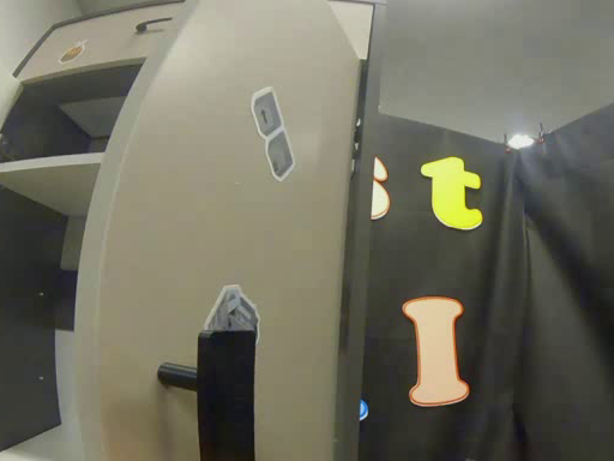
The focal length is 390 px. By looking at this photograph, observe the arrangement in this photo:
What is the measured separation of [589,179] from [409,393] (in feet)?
2.566

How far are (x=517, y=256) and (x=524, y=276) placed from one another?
74 millimetres

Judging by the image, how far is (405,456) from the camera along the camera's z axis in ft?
2.327

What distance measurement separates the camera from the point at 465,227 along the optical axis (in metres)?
1.008

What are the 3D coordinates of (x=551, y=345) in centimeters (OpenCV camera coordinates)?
(61.4, 30.6, 76.6)

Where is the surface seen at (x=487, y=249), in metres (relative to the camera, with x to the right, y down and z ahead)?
(0.511, 0.045, 0.992)

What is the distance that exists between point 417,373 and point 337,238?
62.8cm

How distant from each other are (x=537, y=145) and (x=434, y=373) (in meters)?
0.869

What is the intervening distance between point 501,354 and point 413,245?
16.37 inches

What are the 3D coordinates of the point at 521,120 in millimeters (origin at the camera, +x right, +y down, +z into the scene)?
(732, -492, 1160)

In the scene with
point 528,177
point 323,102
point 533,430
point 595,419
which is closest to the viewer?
point 323,102

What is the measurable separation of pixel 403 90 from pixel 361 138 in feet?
3.411

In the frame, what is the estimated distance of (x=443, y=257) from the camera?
94.4cm

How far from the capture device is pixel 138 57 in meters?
0.406

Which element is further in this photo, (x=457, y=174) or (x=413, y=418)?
(x=457, y=174)

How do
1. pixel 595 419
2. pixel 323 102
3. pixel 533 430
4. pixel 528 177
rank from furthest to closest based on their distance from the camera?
pixel 528 177 → pixel 533 430 → pixel 595 419 → pixel 323 102

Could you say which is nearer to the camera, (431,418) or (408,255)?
(431,418)

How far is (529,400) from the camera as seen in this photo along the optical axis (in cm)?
75.3

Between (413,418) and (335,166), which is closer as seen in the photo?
(335,166)

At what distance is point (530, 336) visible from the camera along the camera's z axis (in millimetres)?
840

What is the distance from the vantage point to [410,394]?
2.520 feet

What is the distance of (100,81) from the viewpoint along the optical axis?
464mm

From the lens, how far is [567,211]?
0.842 metres
